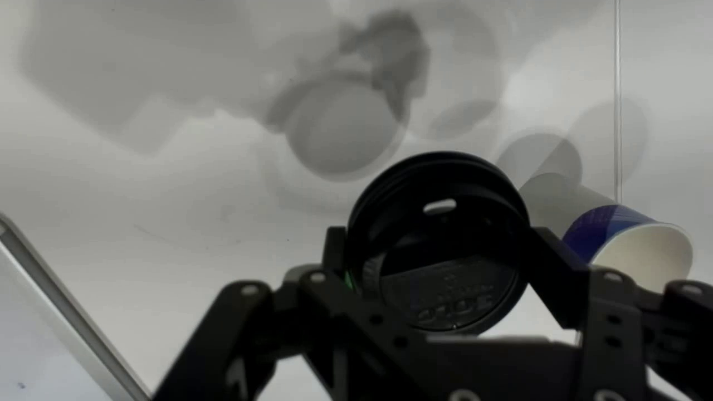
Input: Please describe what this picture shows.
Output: A dark gripper holds a round black lid above a pale surface, with a white and blue cup lying on its side nearby.
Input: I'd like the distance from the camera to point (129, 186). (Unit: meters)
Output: about 0.248 meters
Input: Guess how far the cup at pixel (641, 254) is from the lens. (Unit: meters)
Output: about 0.218 meters
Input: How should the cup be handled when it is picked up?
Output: It should be gripped gently around its side so that it is not crushed.
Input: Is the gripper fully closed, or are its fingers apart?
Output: Its fingers are apart, partly open around the black lid.
